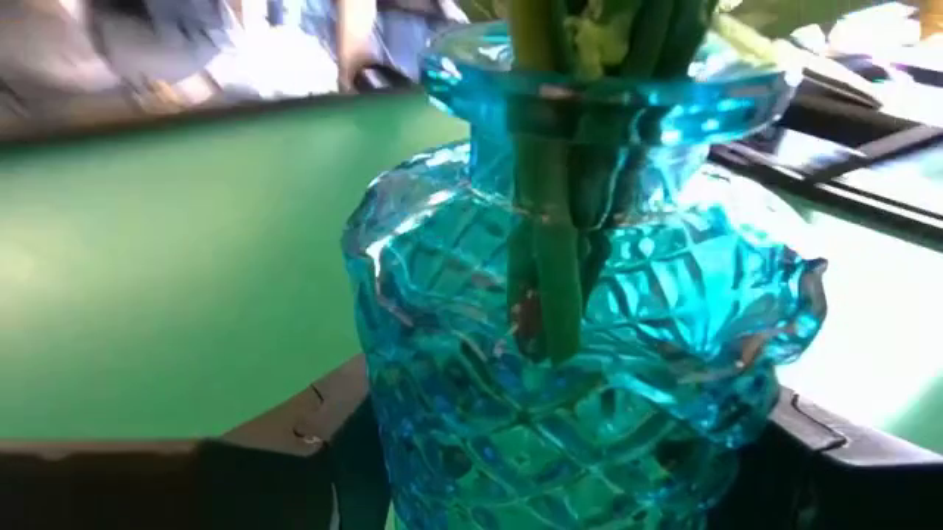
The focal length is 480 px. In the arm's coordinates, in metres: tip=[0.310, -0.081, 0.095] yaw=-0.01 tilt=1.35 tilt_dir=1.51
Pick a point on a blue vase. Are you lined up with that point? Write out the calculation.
Blue vase: pixel (573, 367)
Where the gripper would land if lowered straight down: below the image
Error right in the image ≈ -0.006 m
Error up in the image ≈ -0.039 m (as if seen from straight overhead; perspective puts the point's pixel above the landing spot)
Image right, in the arm's axes = (cos(yaw), sin(yaw)) = (cos(-0.01), sin(-0.01)) = (1.000, -0.010)
Image up, in the arm's axes = (-sin(yaw), cos(yaw)) = (0.010, 1.000)
Move = error right × image right + error up × image up = -0.006 × (1.000, -0.010) + (-0.039) × (0.010, 1.000) = (-0.006, -0.039) m
New position = tip + move = (0.310, -0.081) + (-0.006, -0.039) = (0.304, -0.120) m
Distance to move = √((-0.006)² + (-0.039)²) = 0.039 m
Lined up (within 0.02 m)? 0.039 ≥ 0.02, so no
